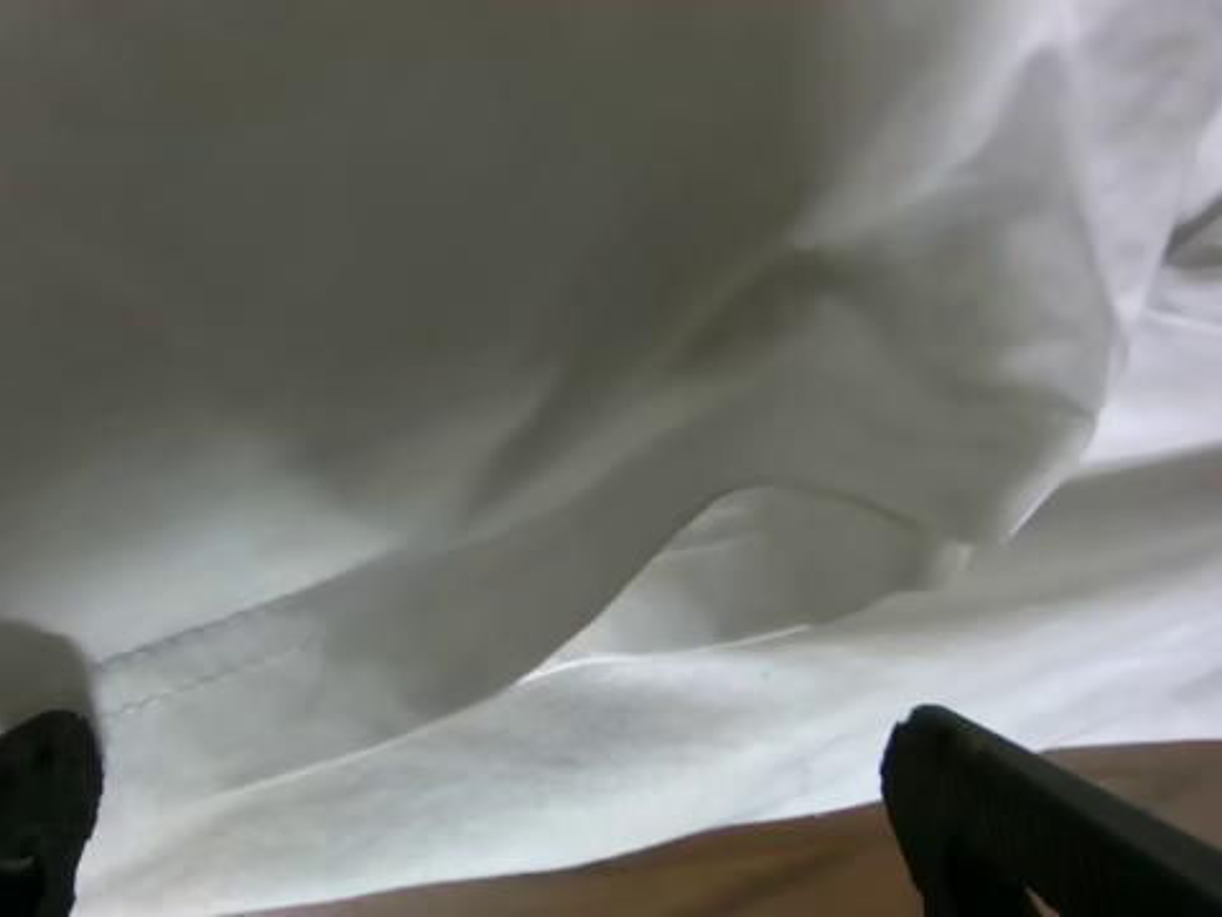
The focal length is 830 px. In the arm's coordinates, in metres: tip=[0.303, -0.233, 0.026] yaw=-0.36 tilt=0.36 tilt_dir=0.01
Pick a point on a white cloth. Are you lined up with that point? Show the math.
White cloth: at (332, 304)
Spot straight below the gripper: (435, 650)
Gap right in the image: about -0.011 m
Gap up in the image: about 0.049 m
Image right, in the arm's axes = (cos(yaw), sin(yaw)) = (cos(-0.36), sin(-0.36)) = (0.936, -0.352)
Image up, in the arm's axes = (-sin(yaw), cos(yaw)) = (0.352, 0.936)
Move = gap right * image right + gap up * image up = -0.011 * (0.936, -0.352) + 0.049 * (0.352, 0.936) = (0.007, 0.050) m
New position = tip + move = (0.303, -0.233) + (0.007, 0.050) = (0.310, -0.183) m
Length of the move = sqrt(0.007^2 + 0.050^2) = 0.050 m
Lined up (within 0.02 m)? 0.050 >= 0.02, so no
